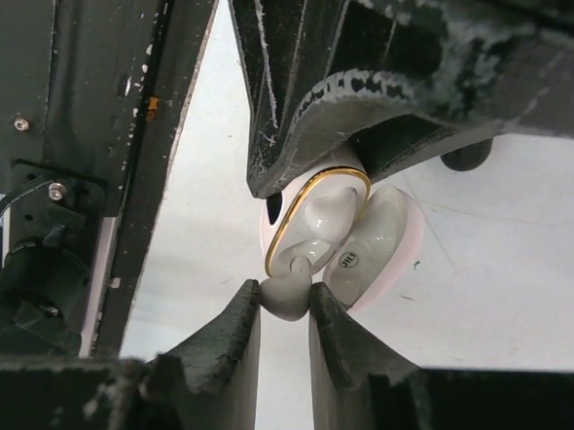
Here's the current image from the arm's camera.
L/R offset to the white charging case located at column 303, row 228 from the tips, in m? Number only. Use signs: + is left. -0.008
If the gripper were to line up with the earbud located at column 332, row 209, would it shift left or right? right
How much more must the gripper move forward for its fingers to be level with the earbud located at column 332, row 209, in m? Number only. 0.006
